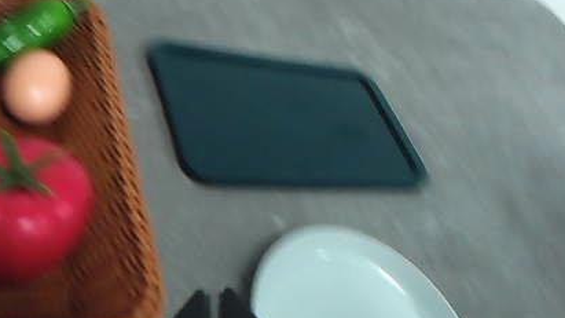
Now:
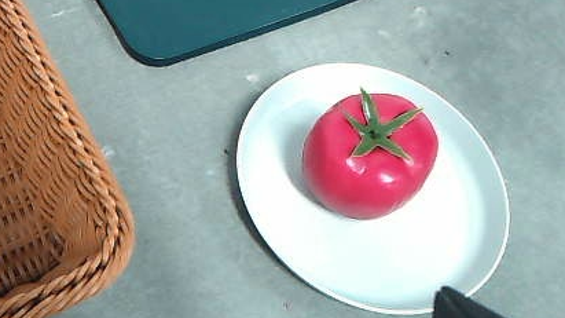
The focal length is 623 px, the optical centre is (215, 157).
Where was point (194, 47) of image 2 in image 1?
[238, 179]
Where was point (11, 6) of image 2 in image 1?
[111, 90]
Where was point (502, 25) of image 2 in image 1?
[499, 255]
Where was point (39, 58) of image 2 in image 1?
[122, 138]
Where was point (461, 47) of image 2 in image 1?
[461, 261]
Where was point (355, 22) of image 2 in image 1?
[375, 208]
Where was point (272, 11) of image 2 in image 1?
[309, 174]
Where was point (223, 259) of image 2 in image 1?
out of view
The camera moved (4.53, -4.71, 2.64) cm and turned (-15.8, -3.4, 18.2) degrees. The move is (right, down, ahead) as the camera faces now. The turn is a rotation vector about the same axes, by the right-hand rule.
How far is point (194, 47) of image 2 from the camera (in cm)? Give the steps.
Same point in image 1: (238, 179)
Lens distortion: small
Corrected for the turn = (238, 179) rotated by (15.8, 3.4, -18.2) degrees = (254, -8)
Parallax in x = 254 - 194 = 60 px
Pixels from centre = 254 - 215 = 39 px
Depth = (focal length · move right - pixels from centre · move ahead) / parallax = (623 · 4.53 - 39 · 2.64) / 60 = (2822.19 - 102.96) / 60 = 2719.23 / 60 = 45.3 cm
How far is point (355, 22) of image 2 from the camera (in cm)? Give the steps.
Same point in image 1: (375, 208)
Lens distortion: small
Corrected for the turn = (375, 208) rotated by (15.8, 3.4, -18.2) degrees = (400, -25)
Parallax in y = -25 - 22 = -47 px
Pixels from centre = -25 - 157 = -182 px
Depth = (focal length · move down - pixels from centre · move ahead) / parallax = (623 · (-4.71) - (-182) · 2.64) / (-47) = (-2934.33 - (-480.48)) / (-47) = -2453.85 / (-47) = 52.2 cm
